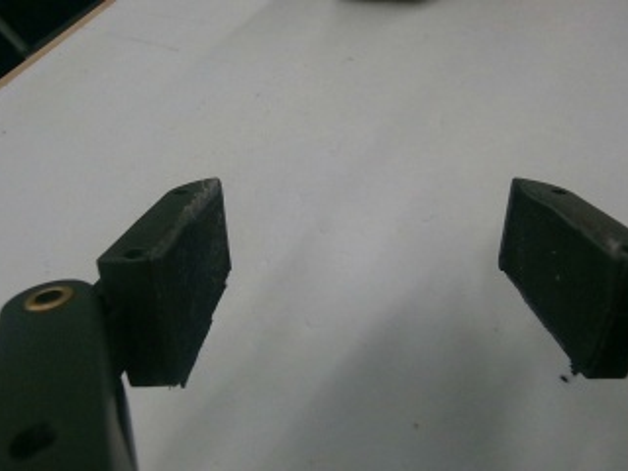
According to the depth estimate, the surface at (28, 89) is 0.342 m from the camera.
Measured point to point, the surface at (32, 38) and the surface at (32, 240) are 1.539 m apart.
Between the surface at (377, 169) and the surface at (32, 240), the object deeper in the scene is the surface at (32, 240).
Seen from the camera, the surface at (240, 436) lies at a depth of 0.124 m.
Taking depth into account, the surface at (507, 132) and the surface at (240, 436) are 0.134 m apart.
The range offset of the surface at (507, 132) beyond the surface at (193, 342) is 0.060 m.
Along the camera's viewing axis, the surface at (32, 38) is 1.407 m out.
